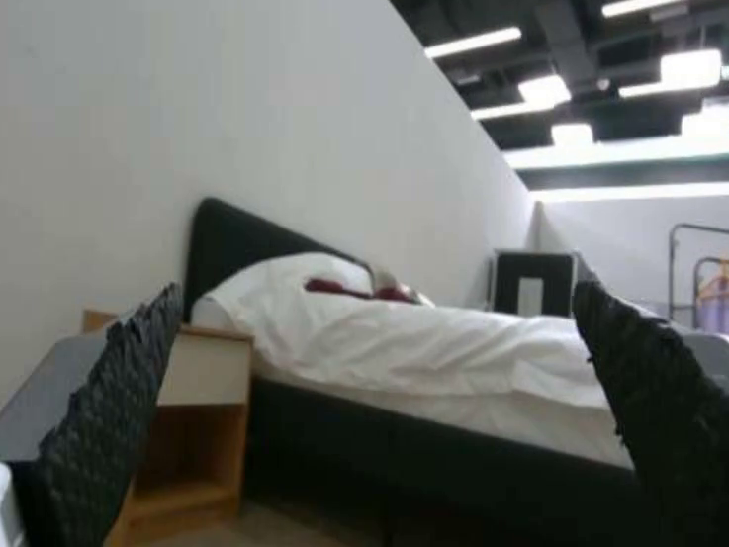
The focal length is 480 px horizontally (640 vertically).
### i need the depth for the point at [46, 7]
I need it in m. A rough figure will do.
1.44 metres.

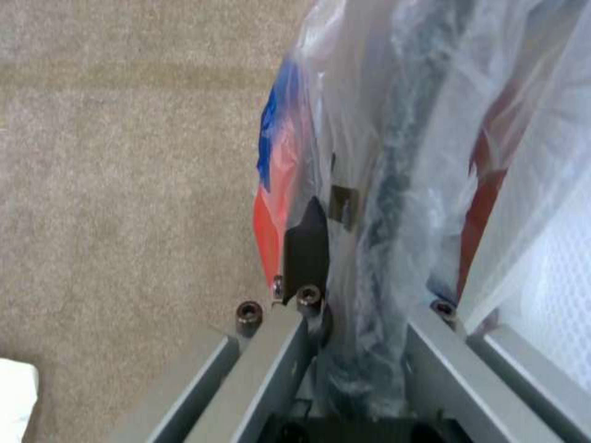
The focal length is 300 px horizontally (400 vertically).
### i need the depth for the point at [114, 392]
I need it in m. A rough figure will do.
0.39 metres.

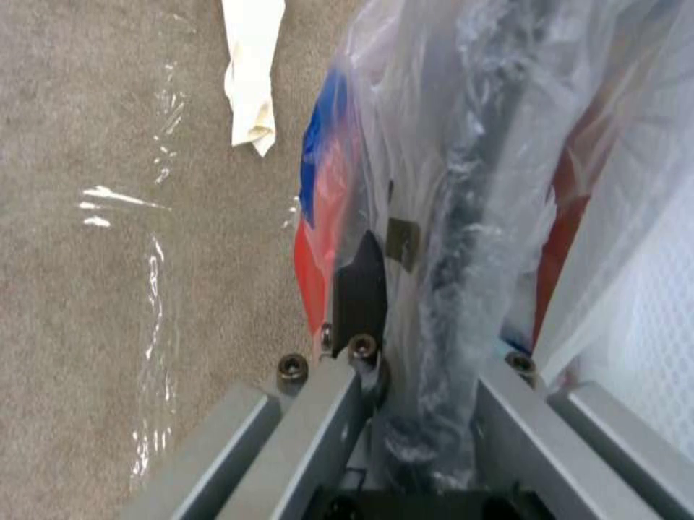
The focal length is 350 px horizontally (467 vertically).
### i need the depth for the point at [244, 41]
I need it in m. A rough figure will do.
0.43 metres.

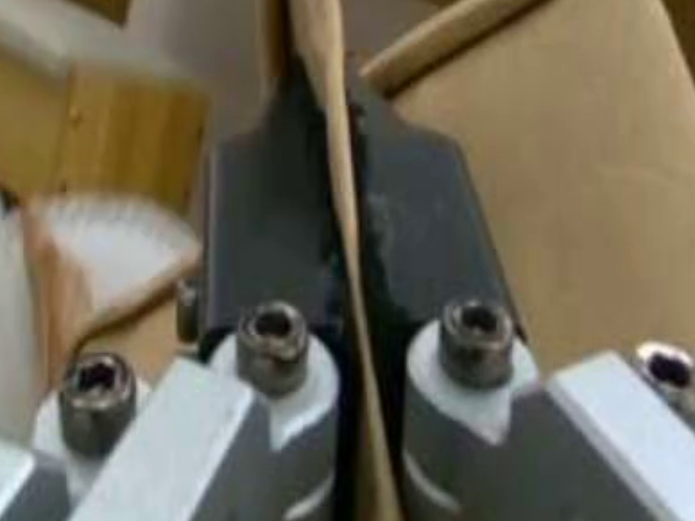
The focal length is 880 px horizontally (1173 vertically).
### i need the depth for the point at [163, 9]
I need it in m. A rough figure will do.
1.59 metres.

